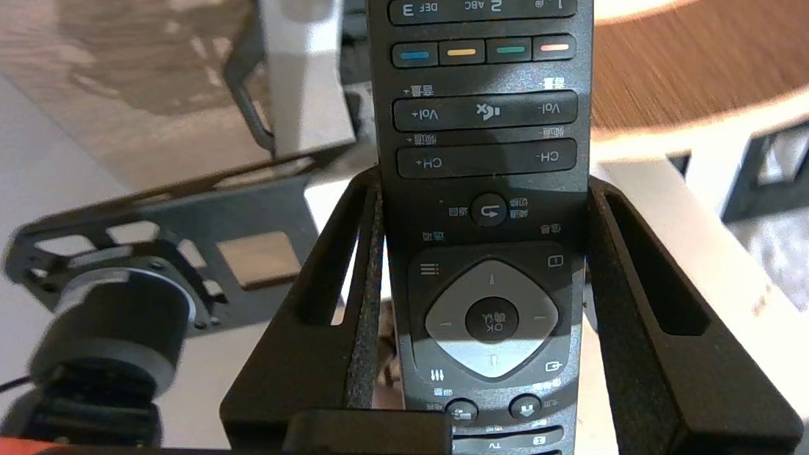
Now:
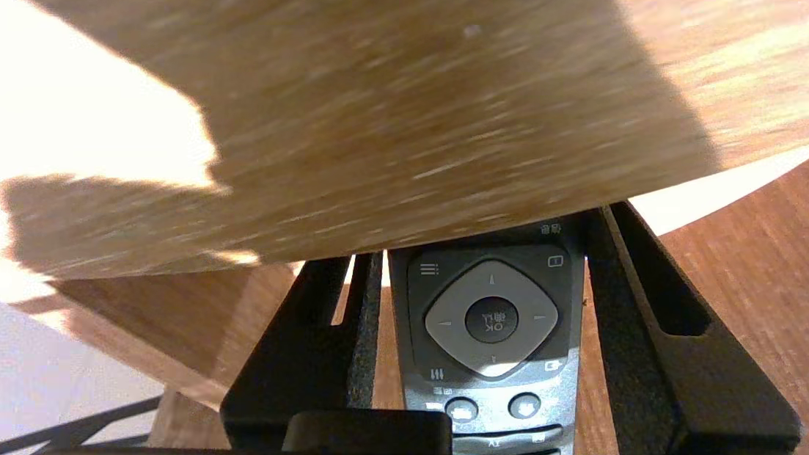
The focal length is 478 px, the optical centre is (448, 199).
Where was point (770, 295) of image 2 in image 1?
[794, 5]
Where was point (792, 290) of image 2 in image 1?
out of view
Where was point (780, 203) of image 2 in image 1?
out of view
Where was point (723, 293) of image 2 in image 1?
[761, 11]
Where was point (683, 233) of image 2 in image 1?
out of view
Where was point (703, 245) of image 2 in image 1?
out of view
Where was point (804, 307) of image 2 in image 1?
out of view
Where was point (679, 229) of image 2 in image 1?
out of view
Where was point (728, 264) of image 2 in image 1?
out of view
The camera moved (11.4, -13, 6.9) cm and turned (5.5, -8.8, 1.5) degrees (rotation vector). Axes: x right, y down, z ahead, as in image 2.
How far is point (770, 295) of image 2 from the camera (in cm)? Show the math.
Same point in image 1: (794, 5)
Lens distortion: small
Without the rotation = (794, 5) rotated by (-5.5, 8.8, -1.5) degrees = (899, 24)
Shift in y = 24 − 295 = -271 px
Pixels from centre = 24 − 199 = -175 px
Depth = (focal length × move down − pixels from centre × move ahead) ÷ shift = (478 × (-13) − (-175) × 6.9) ÷ (-271) = (-6214 − (-1207.5)) ÷ (-271) = -5006.5 ÷ (-271) = 18.5 cm
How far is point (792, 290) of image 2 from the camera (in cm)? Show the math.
Same point in image 1: out of view, so can't triangulate
Estimated depth ≈ 17.7 cm
